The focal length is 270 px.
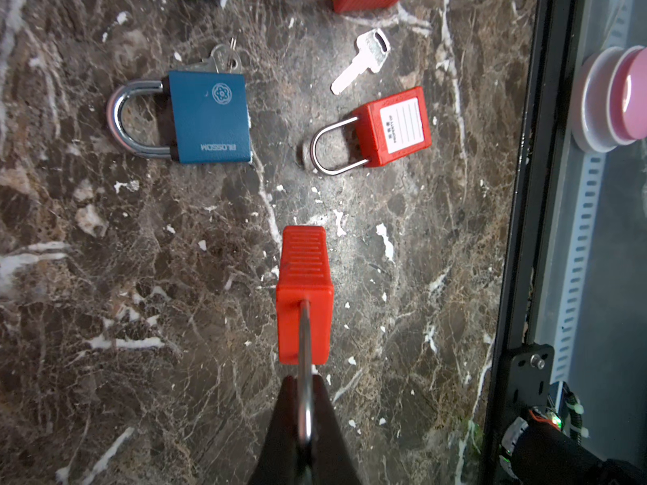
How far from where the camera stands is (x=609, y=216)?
32.9 centimetres

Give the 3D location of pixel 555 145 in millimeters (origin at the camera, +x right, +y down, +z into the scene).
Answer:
(223, -89, 279)

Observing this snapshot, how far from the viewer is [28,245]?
0.130m

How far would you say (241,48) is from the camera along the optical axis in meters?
0.154

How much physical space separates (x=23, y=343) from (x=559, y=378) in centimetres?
49.4

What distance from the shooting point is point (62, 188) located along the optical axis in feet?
0.432

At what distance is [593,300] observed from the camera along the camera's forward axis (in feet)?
1.132

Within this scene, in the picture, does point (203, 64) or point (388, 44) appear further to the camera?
point (388, 44)

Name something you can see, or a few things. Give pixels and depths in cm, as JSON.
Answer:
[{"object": "brown marble tabletop", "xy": [50, 294], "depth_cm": 13.8}, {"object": "ribbed red plastic padlock", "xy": [305, 289], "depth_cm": 9.4}]

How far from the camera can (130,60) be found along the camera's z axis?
0.439 ft

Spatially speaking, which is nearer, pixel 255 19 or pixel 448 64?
pixel 255 19

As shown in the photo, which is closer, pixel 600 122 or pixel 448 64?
pixel 448 64

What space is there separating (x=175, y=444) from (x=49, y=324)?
10.6 cm

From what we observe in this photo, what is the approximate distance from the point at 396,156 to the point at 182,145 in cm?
13.3

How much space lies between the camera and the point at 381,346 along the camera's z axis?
0.772ft

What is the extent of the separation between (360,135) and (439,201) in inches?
3.61

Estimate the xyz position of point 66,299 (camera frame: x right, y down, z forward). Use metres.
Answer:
(-0.142, 0.029, 0.141)

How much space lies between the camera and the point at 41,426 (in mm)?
146
